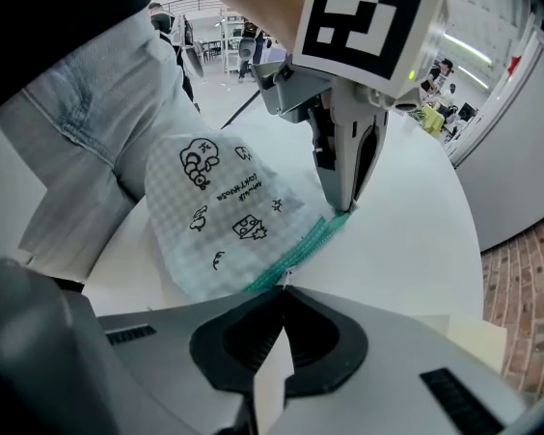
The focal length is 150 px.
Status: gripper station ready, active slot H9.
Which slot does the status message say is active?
The active slot is H9.

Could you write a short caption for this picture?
Two grippers work at the green-edged opening of a doodle-printed pouch on a white tabletop.

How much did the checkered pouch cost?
I can't tell what it cost from the photo.

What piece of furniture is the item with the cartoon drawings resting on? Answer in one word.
Table

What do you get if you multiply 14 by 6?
84

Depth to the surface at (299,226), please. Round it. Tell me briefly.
From the lens, the surface at (299,226) is about 13 centimetres away.

